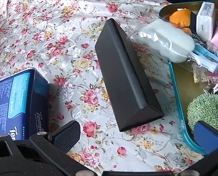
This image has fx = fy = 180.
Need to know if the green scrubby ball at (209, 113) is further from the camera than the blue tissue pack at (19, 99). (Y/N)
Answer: N.
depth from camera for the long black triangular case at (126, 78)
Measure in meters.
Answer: 0.212 meters.
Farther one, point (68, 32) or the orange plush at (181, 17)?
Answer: Point (68, 32).
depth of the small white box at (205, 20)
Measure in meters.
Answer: 0.244 meters.
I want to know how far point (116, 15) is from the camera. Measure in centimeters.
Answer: 35.7 centimeters.
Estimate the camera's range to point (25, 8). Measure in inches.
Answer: 19.4 inches.
